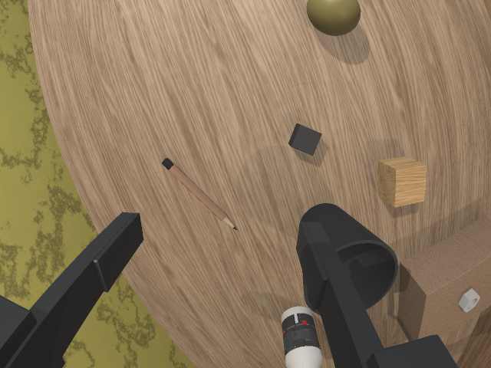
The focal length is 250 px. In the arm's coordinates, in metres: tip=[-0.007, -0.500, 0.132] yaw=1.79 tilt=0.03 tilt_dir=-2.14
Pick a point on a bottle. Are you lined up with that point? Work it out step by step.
Bottle: pixel (301, 339)
Spot straight below the gripper: (241, 149)
Error right in the picture ~ 0.092 m
Error up in the picture ~ -0.236 m
Picture right, in the arm's axes = (cos(yaw), sin(yaw)) = (cos(1.79), sin(1.79)) = (-0.217, 0.976)
Picture up, in the arm's axes = (-sin(yaw), cos(yaw)) = (-0.976, -0.217)
Move = error right * picture right + error up * picture up = 0.092 * (-0.217, 0.976) + (-0.236) * (-0.976, -0.217) = (0.210, 0.141) m
New position = tip + move = (-0.007, -0.500) + (0.210, 0.141) = (0.203, -0.359) m
Distance to move = sqrt(0.210**2 + 0.141**2) = 0.253 m
Lined up (within 0.02 m)? 0.253 >= 0.02, so no
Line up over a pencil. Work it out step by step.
Pencil: pixel (196, 192)
Spot straight below the gripper: (241, 149)
Error right in the picture ~ -0.049 m
Error up in the picture ~ -0.051 m
Picture right, in the arm's axes = (cos(yaw), sin(yaw)) = (cos(1.79), sin(1.79)) = (-0.217, 0.976)
Picture up, in the arm's axes = (-sin(yaw), cos(yaw)) = (-0.976, -0.217)
Move = error right * picture right + error up * picture up = -0.049 * (-0.217, 0.976) + (-0.051) * (-0.976, -0.217) = (0.060, -0.037) m
New position = tip + move = (-0.007, -0.500) + (0.060, -0.037) = (0.053, -0.537) m
Distance to move = sqrt(0.060**2 + (-0.037)**2) = 0.070 m
Lined up before the move (within 0.02 m)? 0.070 >= 0.02, so no
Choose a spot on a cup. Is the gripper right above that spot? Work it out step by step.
Cup: pixel (357, 259)
Spot straight below the gripper: (241, 149)
Error right in the picture ~ 0.139 m
Error up in the picture ~ -0.108 m
Picture right, in the arm's axes = (cos(yaw), sin(yaw)) = (cos(1.79), sin(1.79)) = (-0.217, 0.976)
Picture up, in the arm's axes = (-sin(yaw), cos(yaw)) = (-0.976, -0.217)
Move = error right * picture right + error up * picture up = 0.139 * (-0.217, 0.976) + (-0.108) * (-0.976, -0.217) = (0.075, 0.159) m
New position = tip + move = (-0.007, -0.500) + (0.075, 0.159) = (0.068, -0.341) m
Distance to move = sqrt(0.075**2 + 0.159**2) = 0.176 m
Lined up (within 0.02 m)? 0.176 >= 0.02, so no
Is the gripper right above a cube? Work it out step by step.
Cube: pixel (304, 139)
Spot straight below the gripper: (241, 149)
Error right in the picture ~ 0.066 m
Error up in the picture ~ 0.018 m
Picture right, in the arm's axes = (cos(yaw), sin(yaw)) = (cos(1.79), sin(1.79)) = (-0.217, 0.976)
Picture up, in the arm's axes = (-sin(yaw), cos(yaw)) = (-0.976, -0.217)
Move = error right * picture right + error up * picture up = 0.066 * (-0.217, 0.976) + 0.018 * (-0.976, -0.217) = (-0.032, 0.061) m
New position = tip + move = (-0.007, -0.500) + (-0.032, 0.061) = (-0.039, -0.439) m
Distance to move = sqrt((-0.032)**2 + 0.061**2) = 0.069 m
Lined up (within 0.02 m)? 0.069 >= 0.02, so no
